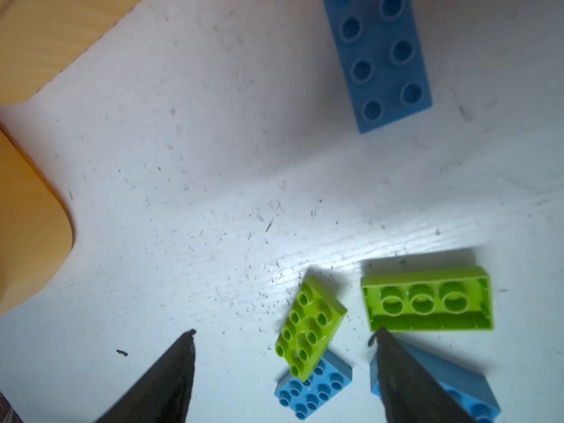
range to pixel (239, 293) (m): 0.190
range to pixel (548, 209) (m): 0.113
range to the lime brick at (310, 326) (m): 0.157
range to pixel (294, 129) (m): 0.138
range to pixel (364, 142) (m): 0.129
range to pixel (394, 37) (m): 0.095
